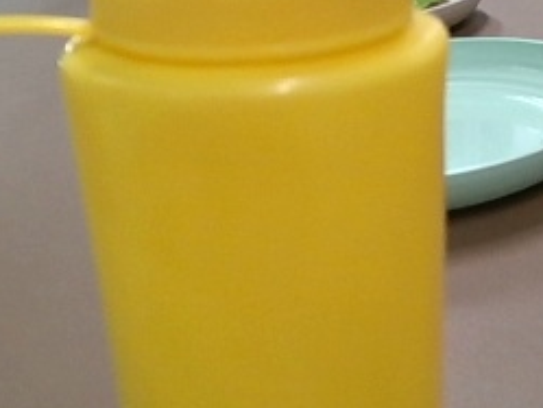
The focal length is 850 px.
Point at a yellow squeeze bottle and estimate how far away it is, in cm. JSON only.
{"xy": [256, 77], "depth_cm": 8.6}
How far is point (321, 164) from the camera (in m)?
0.088
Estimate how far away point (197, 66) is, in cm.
8.7
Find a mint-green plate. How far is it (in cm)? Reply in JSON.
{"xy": [531, 103], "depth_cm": 43.3}
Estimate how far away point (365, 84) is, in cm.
8.9
